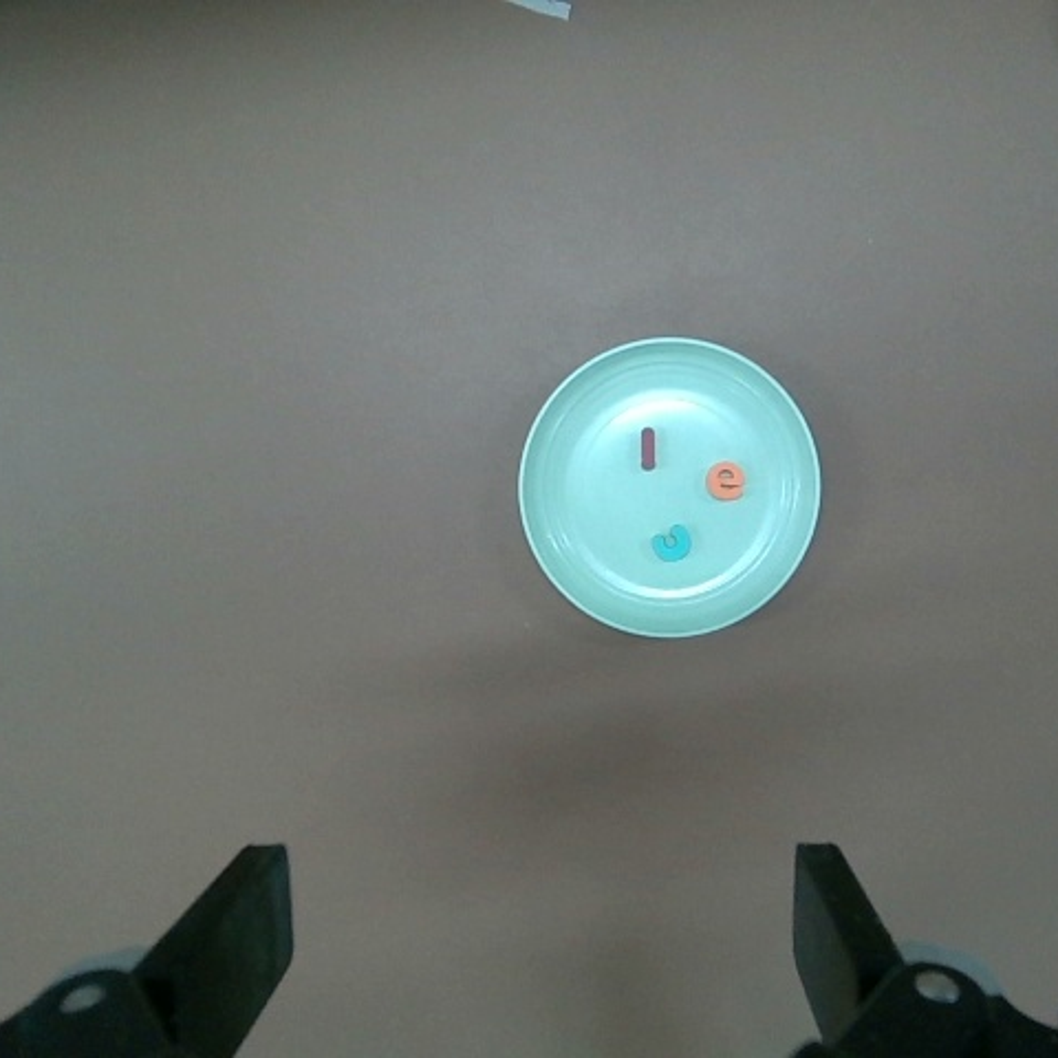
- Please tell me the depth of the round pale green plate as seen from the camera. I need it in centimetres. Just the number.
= 58.1
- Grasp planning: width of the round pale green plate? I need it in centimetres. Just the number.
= 19.7
